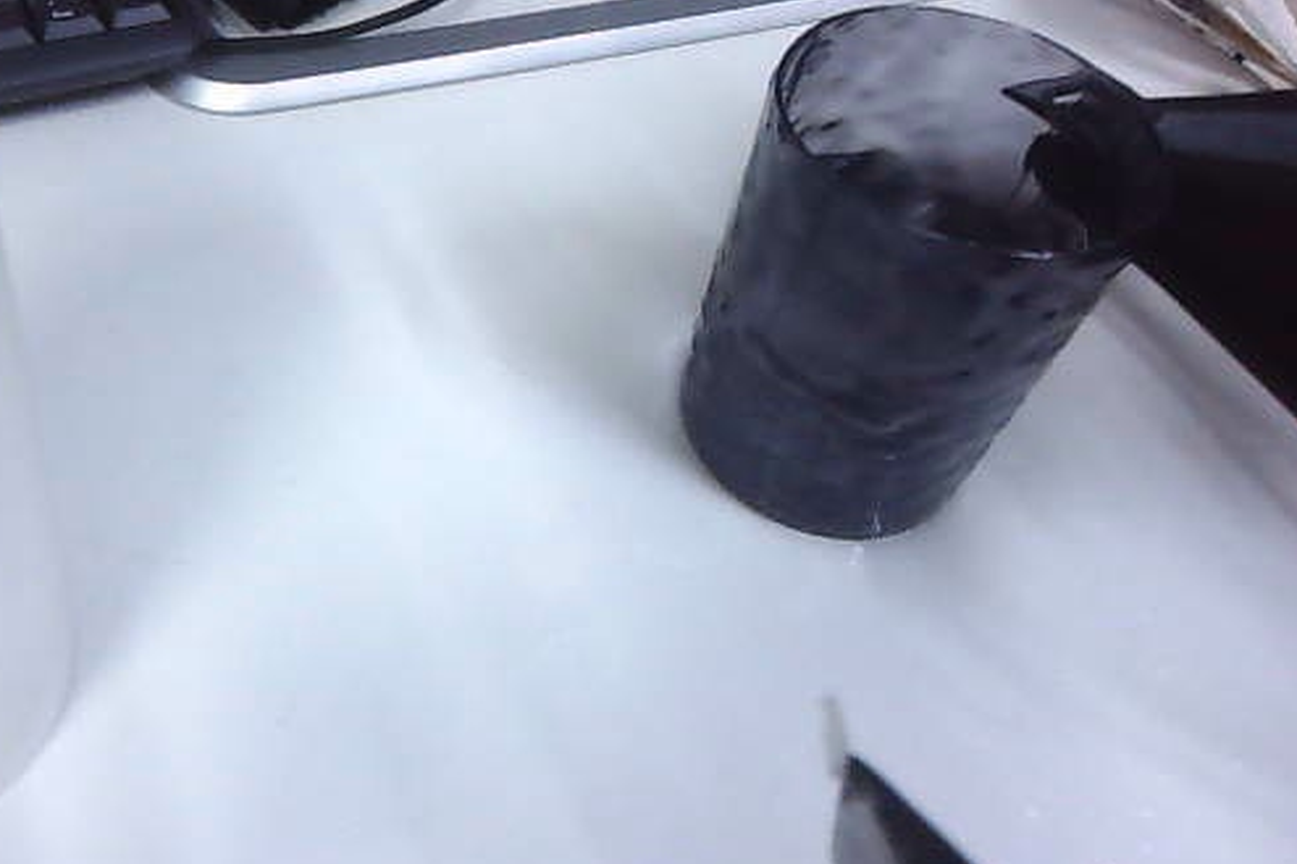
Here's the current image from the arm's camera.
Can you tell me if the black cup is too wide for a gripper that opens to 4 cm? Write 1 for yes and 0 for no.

1

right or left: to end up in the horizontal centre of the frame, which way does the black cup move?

left

